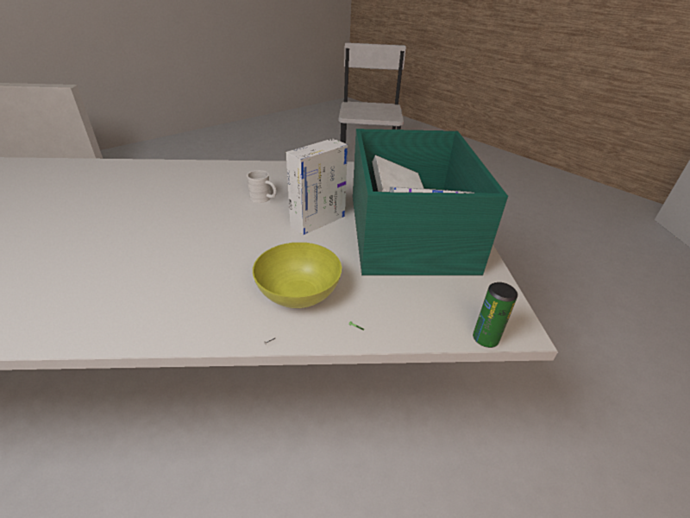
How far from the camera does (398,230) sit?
2.894ft

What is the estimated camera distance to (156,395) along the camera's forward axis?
1460 mm

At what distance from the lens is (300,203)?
40.67 inches

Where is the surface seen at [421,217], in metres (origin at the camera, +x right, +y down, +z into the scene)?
(0.167, -0.091, 0.864)

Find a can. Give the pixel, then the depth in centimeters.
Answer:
[494, 314], 73.5 centimeters

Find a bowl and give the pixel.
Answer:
[297, 274]

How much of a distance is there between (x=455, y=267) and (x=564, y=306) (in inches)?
50.22

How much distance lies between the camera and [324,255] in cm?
92.3

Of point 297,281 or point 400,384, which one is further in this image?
point 400,384

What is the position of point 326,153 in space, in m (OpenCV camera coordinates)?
(-0.047, -0.268, 1.004)

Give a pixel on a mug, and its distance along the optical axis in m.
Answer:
[260, 186], 1.190 m

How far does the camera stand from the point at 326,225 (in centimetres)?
113.1

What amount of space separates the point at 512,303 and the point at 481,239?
0.228 metres

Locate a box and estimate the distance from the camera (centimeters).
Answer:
(316, 185), 103.4 centimeters

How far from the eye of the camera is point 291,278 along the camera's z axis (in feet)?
3.052

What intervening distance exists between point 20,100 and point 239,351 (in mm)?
2282

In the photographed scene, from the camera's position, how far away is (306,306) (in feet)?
2.686

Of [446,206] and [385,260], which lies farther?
[385,260]

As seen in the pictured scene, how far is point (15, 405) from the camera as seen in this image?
1410mm

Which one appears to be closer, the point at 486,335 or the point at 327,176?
the point at 486,335

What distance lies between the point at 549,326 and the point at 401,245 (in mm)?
1261
